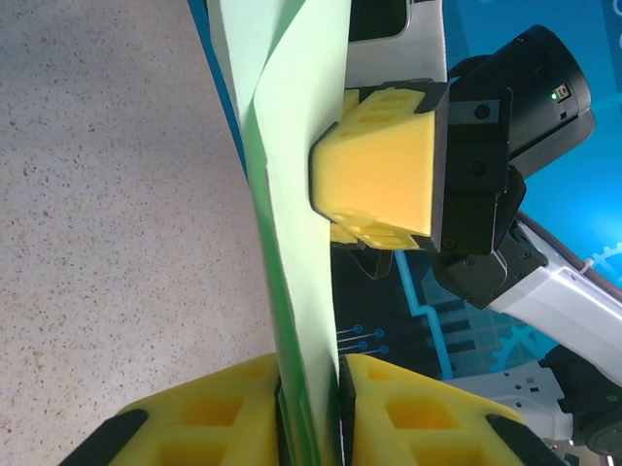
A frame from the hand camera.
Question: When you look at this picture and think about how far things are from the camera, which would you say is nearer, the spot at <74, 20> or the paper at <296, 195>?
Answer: The paper at <296, 195>.

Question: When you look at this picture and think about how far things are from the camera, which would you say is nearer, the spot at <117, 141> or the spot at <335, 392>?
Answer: The spot at <335, 392>.

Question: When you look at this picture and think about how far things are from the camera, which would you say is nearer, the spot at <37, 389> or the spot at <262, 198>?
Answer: The spot at <262, 198>.

